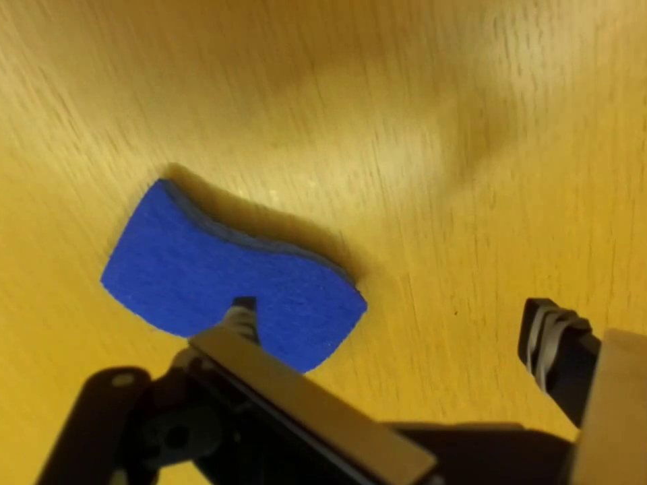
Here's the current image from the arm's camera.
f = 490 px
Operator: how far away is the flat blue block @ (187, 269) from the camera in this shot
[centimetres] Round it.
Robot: around 22 cm
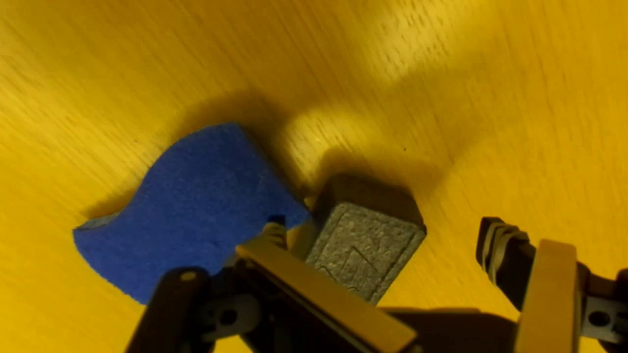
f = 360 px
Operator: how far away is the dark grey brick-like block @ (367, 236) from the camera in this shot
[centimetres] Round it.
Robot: around 17 cm
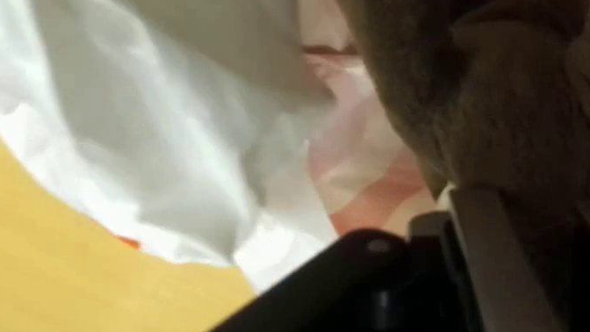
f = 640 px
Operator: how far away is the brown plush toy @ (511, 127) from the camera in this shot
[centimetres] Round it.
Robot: around 13 cm
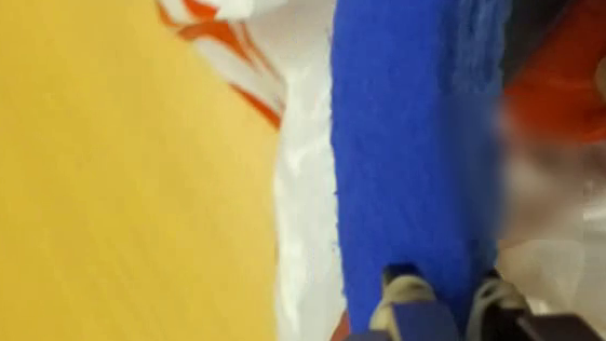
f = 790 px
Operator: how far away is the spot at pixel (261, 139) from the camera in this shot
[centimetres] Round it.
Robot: around 44 cm
